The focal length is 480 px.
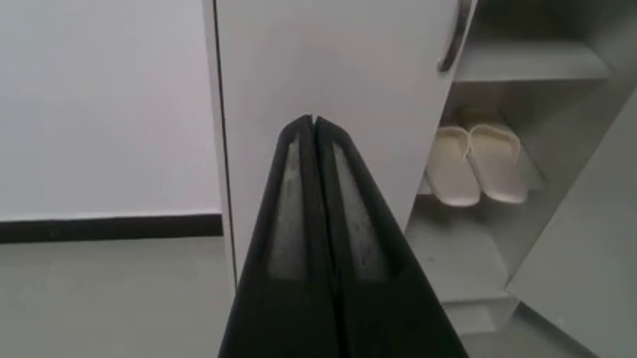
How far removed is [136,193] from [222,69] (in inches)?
25.24

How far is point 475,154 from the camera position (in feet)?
2.795

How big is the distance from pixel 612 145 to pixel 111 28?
2.479ft

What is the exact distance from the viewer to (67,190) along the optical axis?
989 mm

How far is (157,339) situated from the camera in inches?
38.33

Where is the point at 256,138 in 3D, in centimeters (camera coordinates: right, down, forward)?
(-7.4, -4.8, 55.7)

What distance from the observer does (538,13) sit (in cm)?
79.0

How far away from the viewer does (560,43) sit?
72.4 cm

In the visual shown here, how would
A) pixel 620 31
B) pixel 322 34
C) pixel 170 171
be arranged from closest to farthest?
1. pixel 322 34
2. pixel 620 31
3. pixel 170 171

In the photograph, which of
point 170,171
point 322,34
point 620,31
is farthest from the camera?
point 170,171

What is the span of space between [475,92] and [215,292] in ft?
2.241

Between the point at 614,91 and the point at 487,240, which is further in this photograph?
the point at 487,240

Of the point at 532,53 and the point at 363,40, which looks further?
the point at 532,53

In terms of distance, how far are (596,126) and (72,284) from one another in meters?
1.035

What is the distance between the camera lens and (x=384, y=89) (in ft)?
1.770

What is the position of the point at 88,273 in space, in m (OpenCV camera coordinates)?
(-0.520, 0.214, 1.048)

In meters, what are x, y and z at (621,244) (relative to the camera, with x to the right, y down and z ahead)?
(0.434, 0.094, 0.739)

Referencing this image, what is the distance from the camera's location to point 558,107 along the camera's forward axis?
787 millimetres

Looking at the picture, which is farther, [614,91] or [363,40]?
[614,91]

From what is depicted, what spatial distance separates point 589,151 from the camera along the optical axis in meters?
0.721

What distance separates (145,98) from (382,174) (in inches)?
18.68

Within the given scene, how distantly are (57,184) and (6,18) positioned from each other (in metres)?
0.382

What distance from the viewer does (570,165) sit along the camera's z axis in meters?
0.765
